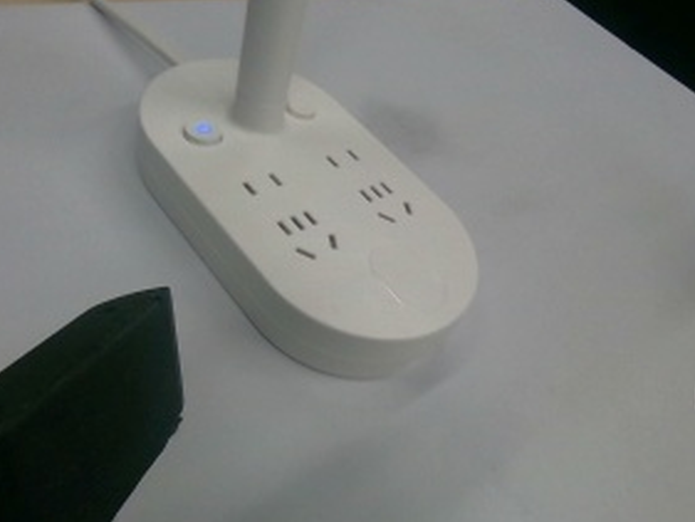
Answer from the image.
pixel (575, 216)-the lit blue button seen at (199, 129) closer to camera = The lit blue button seen at (199, 129).
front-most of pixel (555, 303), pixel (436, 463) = Pixel (436, 463).
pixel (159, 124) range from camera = 232 mm.
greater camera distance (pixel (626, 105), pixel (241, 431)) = Pixel (626, 105).
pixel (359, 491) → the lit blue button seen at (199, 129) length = 157 mm.
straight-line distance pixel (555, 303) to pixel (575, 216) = 81 mm.
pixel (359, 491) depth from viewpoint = 186 mm.
